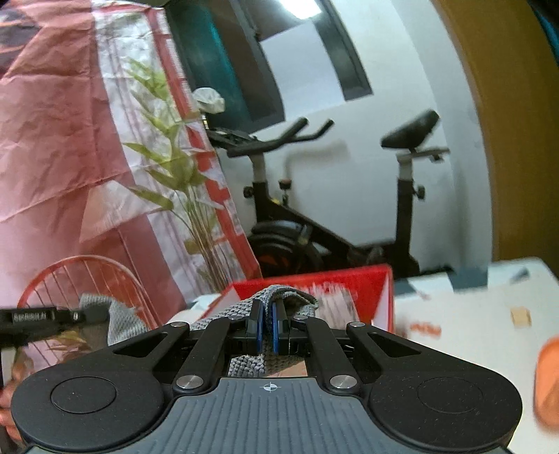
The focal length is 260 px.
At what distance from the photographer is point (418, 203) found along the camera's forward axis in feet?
3.41

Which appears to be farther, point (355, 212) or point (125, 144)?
point (355, 212)

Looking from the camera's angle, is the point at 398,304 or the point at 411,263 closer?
the point at 398,304

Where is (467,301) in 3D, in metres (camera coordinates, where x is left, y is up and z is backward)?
(-0.367, -0.108, -0.370)

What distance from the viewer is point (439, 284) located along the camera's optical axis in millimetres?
460

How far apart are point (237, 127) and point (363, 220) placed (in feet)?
2.96

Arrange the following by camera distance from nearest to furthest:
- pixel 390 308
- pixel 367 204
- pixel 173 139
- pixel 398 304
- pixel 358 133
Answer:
pixel 390 308
pixel 398 304
pixel 173 139
pixel 358 133
pixel 367 204

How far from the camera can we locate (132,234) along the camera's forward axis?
2.065ft

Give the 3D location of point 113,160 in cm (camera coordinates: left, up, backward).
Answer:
(41.6, 22.3, -58.7)

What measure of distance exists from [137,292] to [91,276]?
0.460 feet

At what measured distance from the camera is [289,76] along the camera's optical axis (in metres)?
1.17

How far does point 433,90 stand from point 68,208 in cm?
130.4

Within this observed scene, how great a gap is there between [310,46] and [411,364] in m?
1.45

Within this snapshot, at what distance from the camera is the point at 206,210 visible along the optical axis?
0.88m

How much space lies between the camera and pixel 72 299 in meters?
0.46

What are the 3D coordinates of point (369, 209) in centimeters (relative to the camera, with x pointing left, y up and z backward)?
(-47.0, 15.9, -114.5)

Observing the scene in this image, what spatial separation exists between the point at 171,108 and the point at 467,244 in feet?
4.11

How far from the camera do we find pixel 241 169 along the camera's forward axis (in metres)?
1.30

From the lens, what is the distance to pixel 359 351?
0.08 metres

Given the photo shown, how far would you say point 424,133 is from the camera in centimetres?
63.1

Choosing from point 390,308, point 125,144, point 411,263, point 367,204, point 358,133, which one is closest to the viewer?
point 390,308

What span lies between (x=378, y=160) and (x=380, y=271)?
0.85 meters

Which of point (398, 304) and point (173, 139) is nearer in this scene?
point (398, 304)
